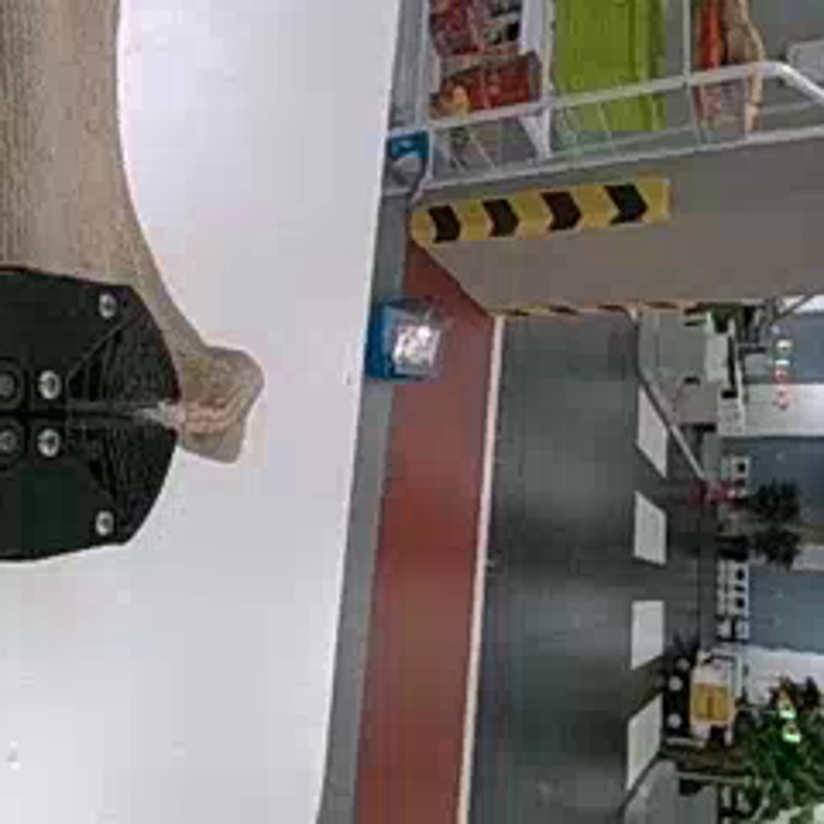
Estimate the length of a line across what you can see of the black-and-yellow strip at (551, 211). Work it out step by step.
Physical span ≈ 79.4 cm
Edge pixels: (412, 228), (668, 197)
Span in the image = √((668 - 412)² + (228 - 197)²) = 258 px
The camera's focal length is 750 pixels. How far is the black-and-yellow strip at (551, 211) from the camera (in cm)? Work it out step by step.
Depth = focal length × physical span / span in the image = 750 × 79.4 / 258 = 230.8 cm
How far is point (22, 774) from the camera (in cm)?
27.1
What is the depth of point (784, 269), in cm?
239.4
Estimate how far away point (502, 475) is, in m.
3.296
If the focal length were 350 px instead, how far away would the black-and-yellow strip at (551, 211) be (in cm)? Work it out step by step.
Depth = focal length × physical span / span in the image = 350 × 79.4 / 258 = 107.7 cm
